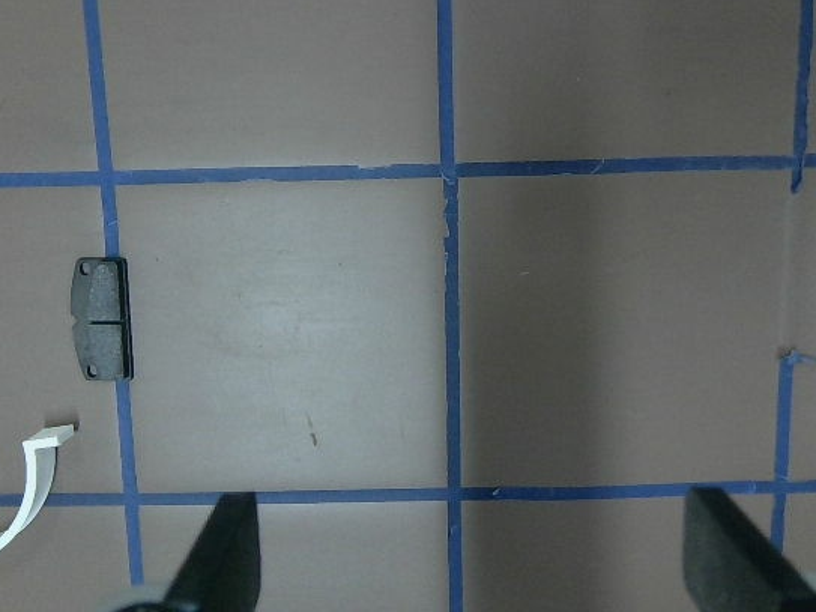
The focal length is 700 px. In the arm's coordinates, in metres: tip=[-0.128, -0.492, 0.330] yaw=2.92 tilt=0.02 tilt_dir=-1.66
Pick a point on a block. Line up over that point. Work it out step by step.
Block: at (101, 318)
Where the gripper would land: (435, 290)
Gap right in the picture ~ -0.238 m
Gap up in the picture ~ -0.014 m
Picture right, in the arm's axes = (cos(yaw), sin(yaw)) = (cos(2.92), sin(2.92)) = (-0.976, 0.220)
Picture up, in the arm's axes = (-sin(yaw), cos(yaw)) = (-0.220, -0.976)
Move = gap right * picture right + gap up * picture up = -0.238 * (-0.976, 0.220) + (-0.014) * (-0.220, -0.976) = (0.235, -0.039) m
Goal = tip + move = (-0.128, -0.492) + (0.235, -0.039) = (0.107, -0.531) m
Distance to move = sqrt(0.235**2 + (-0.039)**2) = 0.238 m
Lined up before the move (within 0.02 m)? 0.238 >= 0.02, so no
